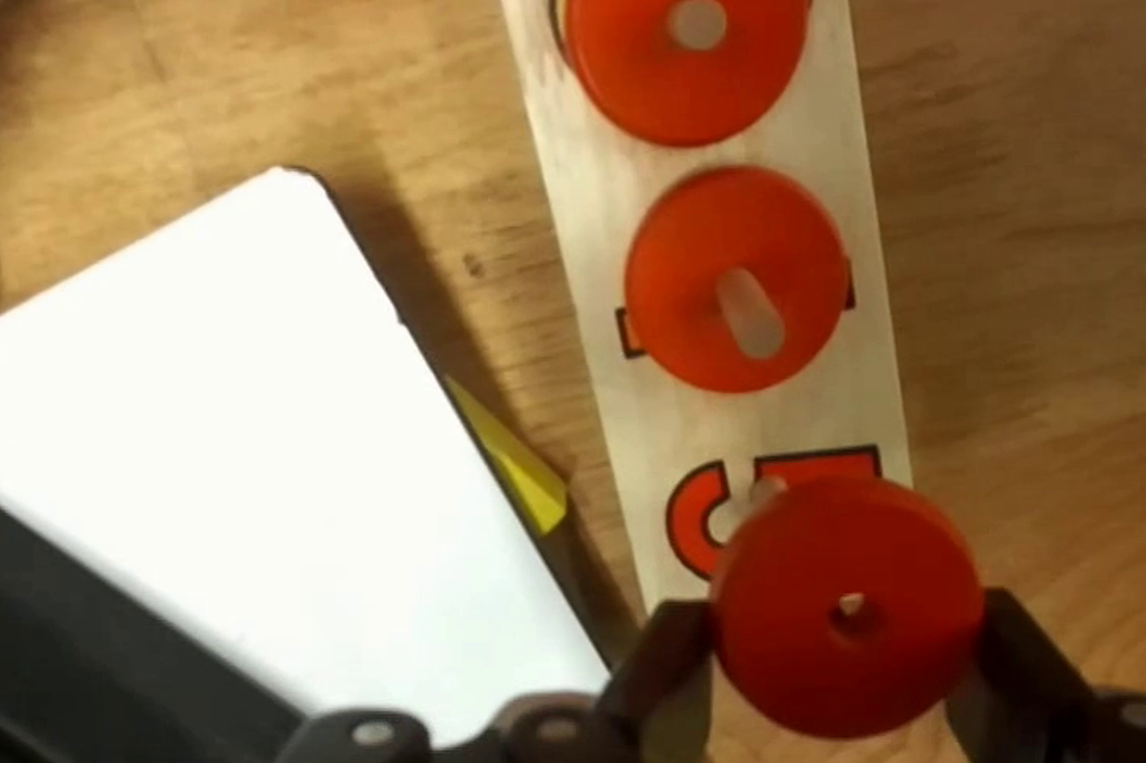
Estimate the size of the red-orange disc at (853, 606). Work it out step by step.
Real size: about 3.5 cm
Edges: (715, 623), (981, 592)
Size in the image = sqrt((981 - 715)^2 + (623 - 592)^2) = 268 px
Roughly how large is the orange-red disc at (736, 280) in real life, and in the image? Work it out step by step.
Real size: about 3.6 cm
Edges: (686, 381), (788, 177)
Size in the image = sqrt((788 - 686)^2 + (381 - 177)^2) = 228 px
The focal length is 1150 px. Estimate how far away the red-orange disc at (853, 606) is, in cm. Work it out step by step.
Depth = focal length * real size / size in the image = 1150 * 3.5 / 268 = 15.0 cm
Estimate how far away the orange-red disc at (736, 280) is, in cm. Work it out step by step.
Depth = focal length * real size / size in the image = 1150 * 3.6 / 228 = 18.2 cm
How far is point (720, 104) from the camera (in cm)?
17.8
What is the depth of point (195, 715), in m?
0.20
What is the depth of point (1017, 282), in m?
0.21
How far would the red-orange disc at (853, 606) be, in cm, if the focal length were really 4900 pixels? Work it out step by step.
Depth = focal length * real size / size in the image = 4900 * 3.5 / 268 = 64.0 cm
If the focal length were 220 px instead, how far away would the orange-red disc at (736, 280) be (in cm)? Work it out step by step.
Depth = focal length * real size / size in the image = 220 * 3.6 / 228 = 3.5 cm
